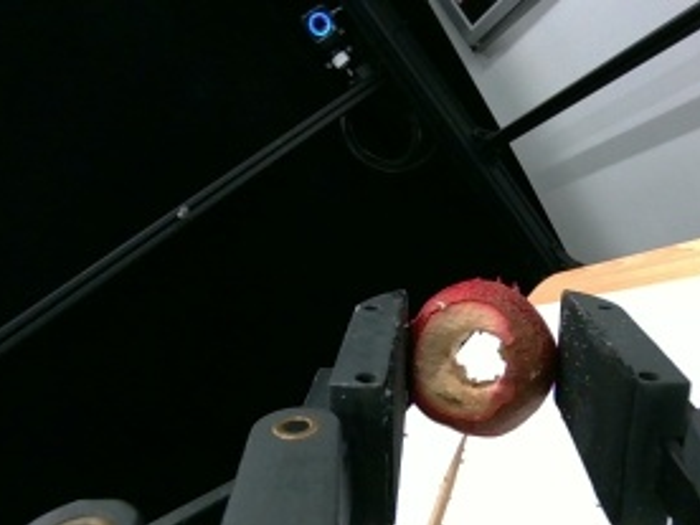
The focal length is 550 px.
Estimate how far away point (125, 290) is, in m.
1.240
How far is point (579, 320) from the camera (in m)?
0.092
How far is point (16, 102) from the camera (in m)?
1.152
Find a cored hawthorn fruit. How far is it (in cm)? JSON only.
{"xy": [480, 407], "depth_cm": 8.7}
